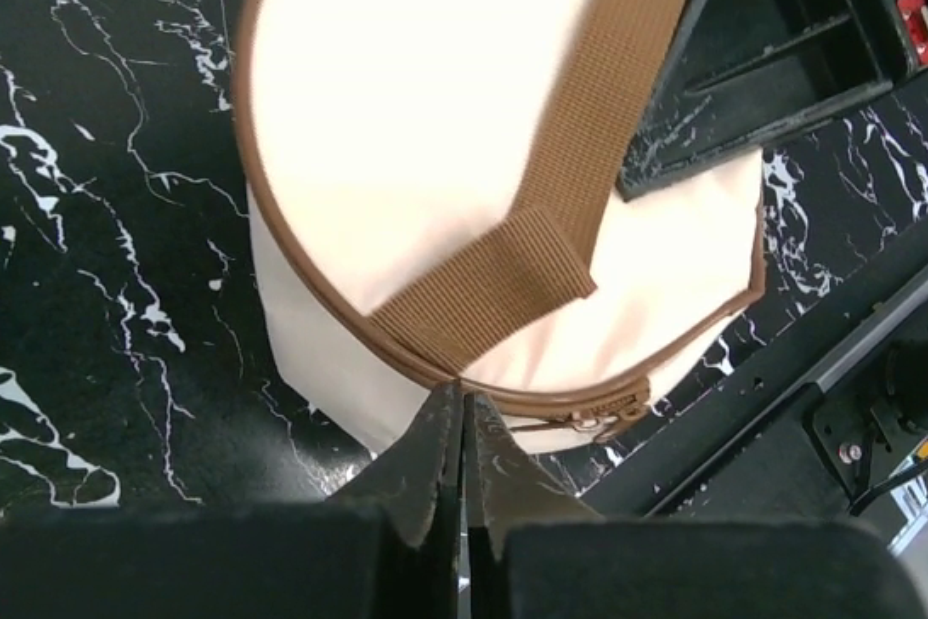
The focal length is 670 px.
State whether the brown strap near x=520, y=271 appears left or right of the gripper.
=> Right
How far should the end effector advance along its axis to be level with the brown strap near x=520, y=271? A rough figure will do.
=> Approximately 3 cm
Current distance from fingertips to the laundry bag near x=446, y=70? A rough figure will do.
=> Approximately 9 cm
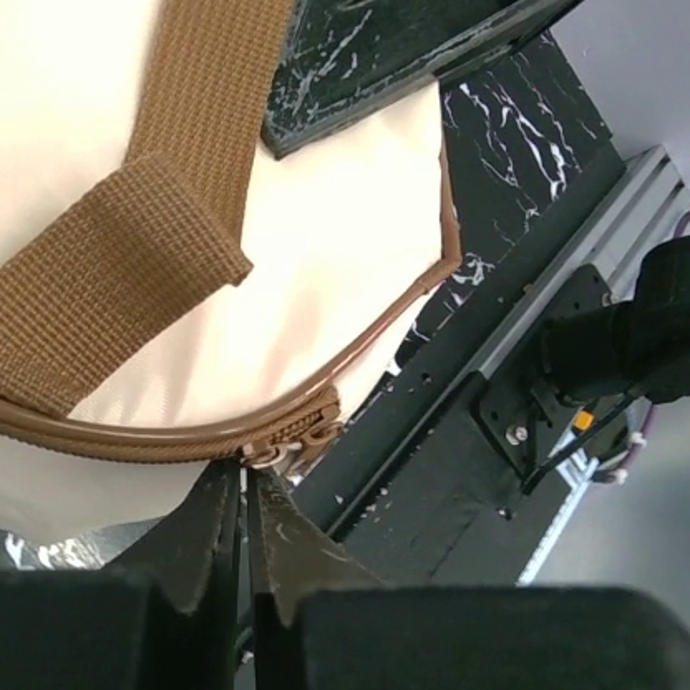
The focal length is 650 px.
State whether the brown strap near x=145, y=247 appears left or right of the gripper.
=> Left
